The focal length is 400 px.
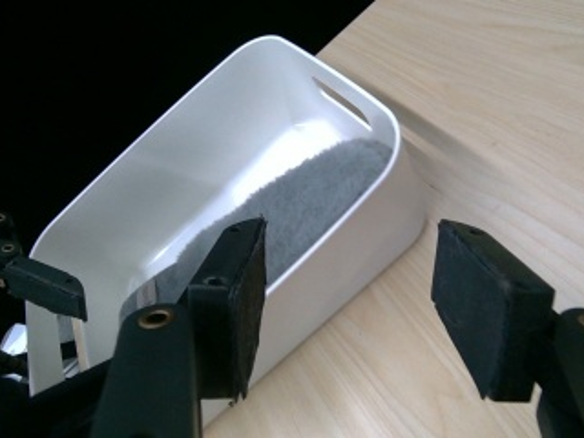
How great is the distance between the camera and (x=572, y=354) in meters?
0.06

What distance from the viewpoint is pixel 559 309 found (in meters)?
0.21

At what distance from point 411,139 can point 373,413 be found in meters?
0.21

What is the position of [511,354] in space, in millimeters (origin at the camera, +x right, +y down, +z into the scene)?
(40, 25, 70)

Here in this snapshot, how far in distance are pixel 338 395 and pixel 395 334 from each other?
0.175ft

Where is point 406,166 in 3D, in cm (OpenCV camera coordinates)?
(6.2, -2.8, 21.3)

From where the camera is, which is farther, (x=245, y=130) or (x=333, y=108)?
(x=245, y=130)

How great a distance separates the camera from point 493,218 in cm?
25.6

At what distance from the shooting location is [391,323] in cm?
25.8

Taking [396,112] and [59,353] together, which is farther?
[396,112]

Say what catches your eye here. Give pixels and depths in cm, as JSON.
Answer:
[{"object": "bin", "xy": [152, 174], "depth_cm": 35.3}, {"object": "cloth", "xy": [309, 203], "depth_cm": 25.6}]

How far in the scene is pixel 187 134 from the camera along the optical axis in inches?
13.60

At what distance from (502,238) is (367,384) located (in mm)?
127

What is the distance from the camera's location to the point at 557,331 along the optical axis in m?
0.06

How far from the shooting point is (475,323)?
8.0 centimetres

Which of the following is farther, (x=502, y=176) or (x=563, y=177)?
(x=502, y=176)

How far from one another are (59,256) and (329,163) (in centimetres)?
24.8

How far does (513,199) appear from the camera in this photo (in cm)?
25.5
